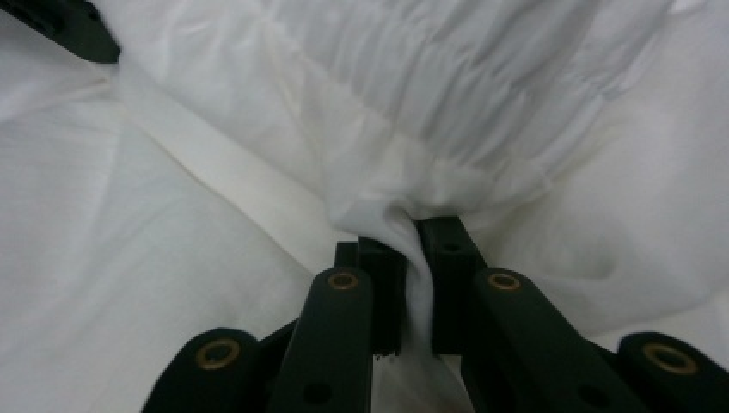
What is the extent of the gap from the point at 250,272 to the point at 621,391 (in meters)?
0.116

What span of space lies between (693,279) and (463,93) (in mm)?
84

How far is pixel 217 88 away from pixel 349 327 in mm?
111

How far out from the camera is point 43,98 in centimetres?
16.6

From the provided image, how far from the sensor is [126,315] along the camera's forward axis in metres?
0.127

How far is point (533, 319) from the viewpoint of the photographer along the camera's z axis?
0.202 feet

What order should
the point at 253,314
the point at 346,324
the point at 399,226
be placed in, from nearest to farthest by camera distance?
the point at 346,324
the point at 399,226
the point at 253,314

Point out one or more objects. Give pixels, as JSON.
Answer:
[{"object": "cloth", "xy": [447, 110]}]

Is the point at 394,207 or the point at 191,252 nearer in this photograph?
the point at 394,207

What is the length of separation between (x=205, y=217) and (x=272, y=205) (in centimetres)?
2.9

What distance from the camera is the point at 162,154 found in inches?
6.41

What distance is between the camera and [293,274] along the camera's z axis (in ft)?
0.439

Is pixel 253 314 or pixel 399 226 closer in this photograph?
pixel 399 226

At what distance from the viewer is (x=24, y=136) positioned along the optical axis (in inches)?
6.33

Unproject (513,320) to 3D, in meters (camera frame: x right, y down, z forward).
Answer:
(0.025, 0.019, 0.061)

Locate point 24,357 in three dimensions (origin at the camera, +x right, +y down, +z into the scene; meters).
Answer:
(-0.124, 0.055, 0.136)

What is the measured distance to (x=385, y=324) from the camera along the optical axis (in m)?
0.081

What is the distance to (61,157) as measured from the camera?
0.160 meters
